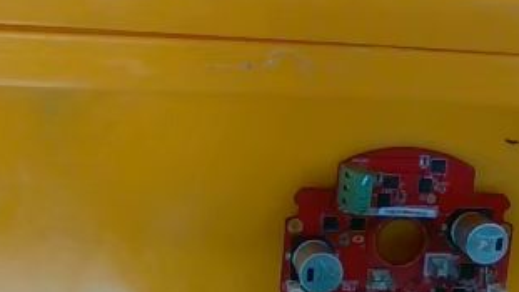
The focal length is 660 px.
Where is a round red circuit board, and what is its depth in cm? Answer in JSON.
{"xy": [403, 282], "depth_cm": 25.7}
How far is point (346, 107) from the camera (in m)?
0.245
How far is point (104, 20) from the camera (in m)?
0.167
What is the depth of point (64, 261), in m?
0.259
